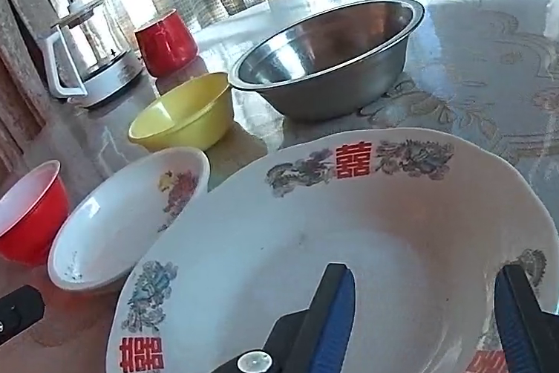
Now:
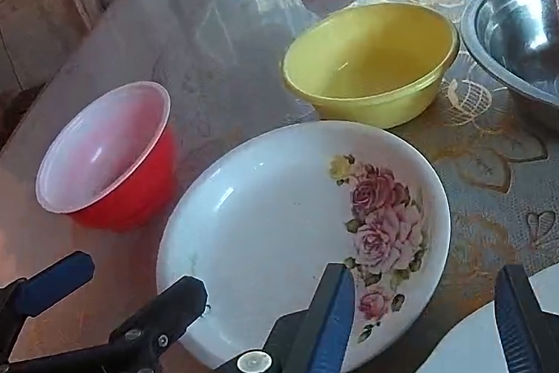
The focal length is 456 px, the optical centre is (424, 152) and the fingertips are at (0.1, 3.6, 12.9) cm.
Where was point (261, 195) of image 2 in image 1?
[115, 209]
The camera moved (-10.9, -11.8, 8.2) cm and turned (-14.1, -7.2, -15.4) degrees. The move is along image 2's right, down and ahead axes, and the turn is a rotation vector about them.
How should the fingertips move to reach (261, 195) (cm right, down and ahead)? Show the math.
Match in image 1: (115, 209)
Lens distortion: noticeable, but triangulation still works here
Without the rotation = (115, 209) rotated by (14.1, 7.2, 15.4) degrees = (198, 25)
Disparity in y = 25 - 195 = -170 px
Pixels from centre = 25 - 152 = -127 px
Depth = (focal length × move down - pixels from centre × move ahead) / disparity = (456 × (-11.8) - (-127) × 8.2) / (-170) = (-5380.8 - (-1041.4)) / (-170) = -4339.4 / (-170) = 25.5 cm
Right of the camera ≈ -9.5 cm
Down from the camera ≈ 2.5 cm
From the fingertips = (right, down, depth) - fingertips = (-9.5, 2.5, 25.5) - (0.1, 3.6, 12.9) = (-9.6, -1.1, 12.6) cm
Would the fingertips close on that exact spot? no
